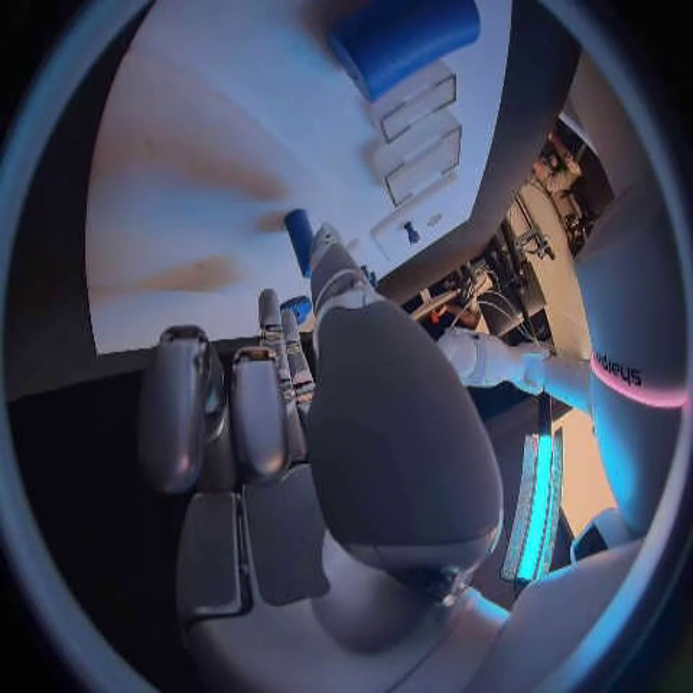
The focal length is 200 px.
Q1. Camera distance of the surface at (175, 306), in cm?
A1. 13.9 centimetres

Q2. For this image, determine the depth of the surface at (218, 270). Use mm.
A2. 140 millimetres

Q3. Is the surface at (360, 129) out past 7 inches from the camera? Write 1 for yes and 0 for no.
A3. 0

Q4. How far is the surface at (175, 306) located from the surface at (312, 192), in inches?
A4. 5.7 inches

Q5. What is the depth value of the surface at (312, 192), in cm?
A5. 12.5 centimetres

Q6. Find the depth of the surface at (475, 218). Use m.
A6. 0.301 metres

